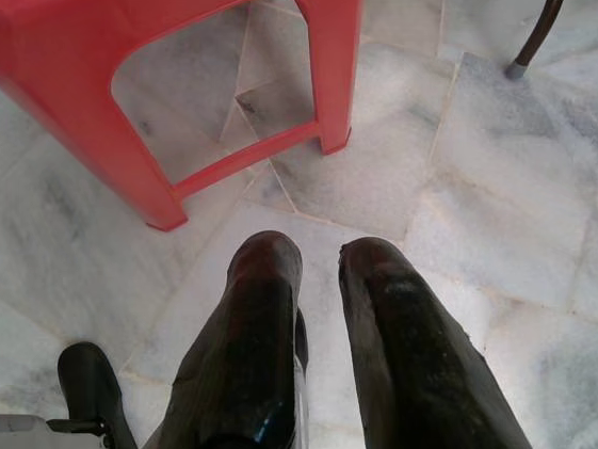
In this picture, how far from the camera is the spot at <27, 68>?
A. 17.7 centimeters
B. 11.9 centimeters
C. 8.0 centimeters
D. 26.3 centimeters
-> D
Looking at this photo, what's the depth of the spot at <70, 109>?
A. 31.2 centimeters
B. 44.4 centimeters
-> A
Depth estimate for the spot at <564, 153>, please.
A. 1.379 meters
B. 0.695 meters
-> B
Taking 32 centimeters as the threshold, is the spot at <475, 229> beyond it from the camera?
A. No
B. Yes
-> B
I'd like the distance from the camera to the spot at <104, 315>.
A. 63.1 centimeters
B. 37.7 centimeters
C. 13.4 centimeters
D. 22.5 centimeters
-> A
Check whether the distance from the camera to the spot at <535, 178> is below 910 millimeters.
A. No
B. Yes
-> B
